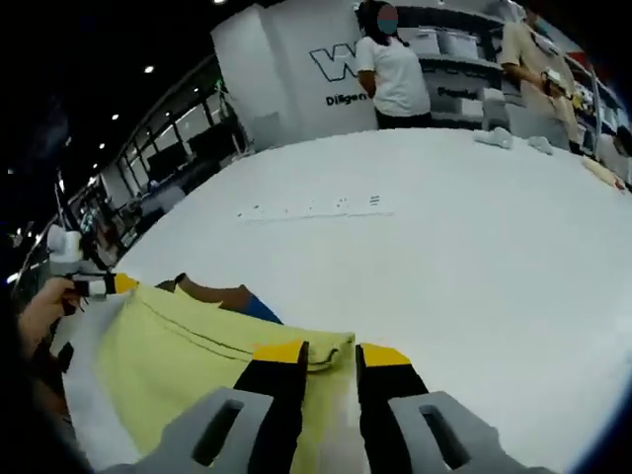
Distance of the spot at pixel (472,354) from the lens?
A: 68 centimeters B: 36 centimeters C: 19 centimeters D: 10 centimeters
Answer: D
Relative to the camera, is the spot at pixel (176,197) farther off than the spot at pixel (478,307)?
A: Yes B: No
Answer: A
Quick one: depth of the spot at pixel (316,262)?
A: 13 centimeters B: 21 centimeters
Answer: B
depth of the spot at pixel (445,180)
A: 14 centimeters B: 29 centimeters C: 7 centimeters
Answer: B
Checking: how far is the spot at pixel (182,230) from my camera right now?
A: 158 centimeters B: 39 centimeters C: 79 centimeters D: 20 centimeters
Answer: B
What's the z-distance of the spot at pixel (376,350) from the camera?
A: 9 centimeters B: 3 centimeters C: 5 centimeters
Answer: A
